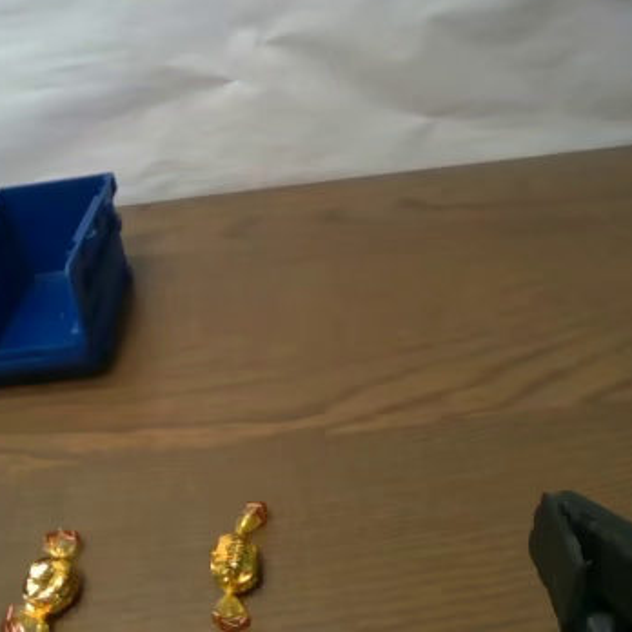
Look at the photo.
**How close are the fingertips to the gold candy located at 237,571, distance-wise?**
Estimated at 177 millimetres.

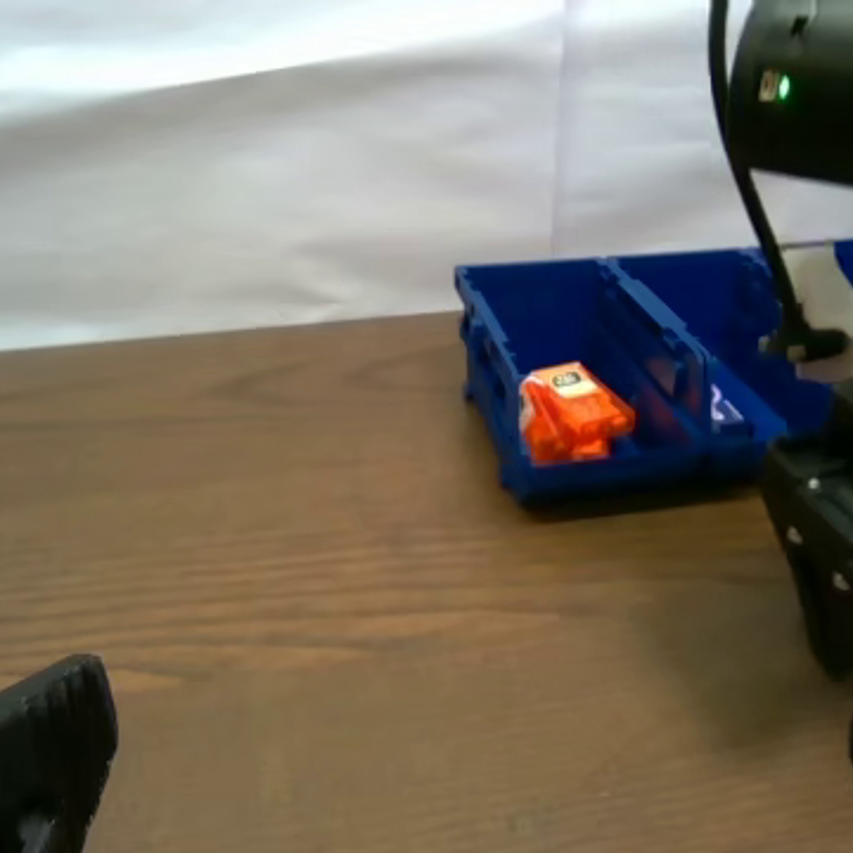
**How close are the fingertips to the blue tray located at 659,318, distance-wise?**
Estimated at 343 millimetres.

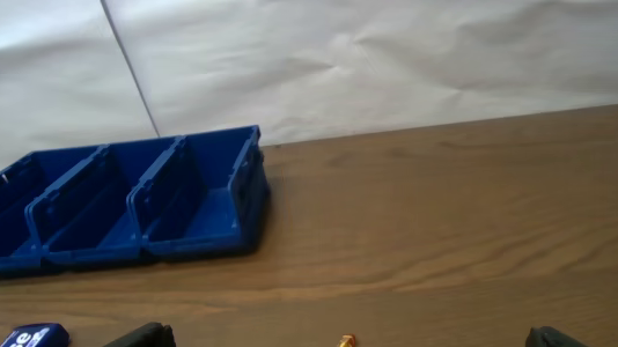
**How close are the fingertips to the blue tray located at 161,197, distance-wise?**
Estimated at 353 millimetres.

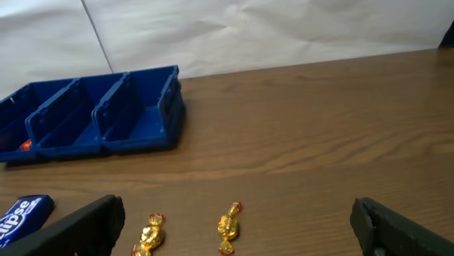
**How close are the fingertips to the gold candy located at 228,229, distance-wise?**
Estimated at 177 millimetres.

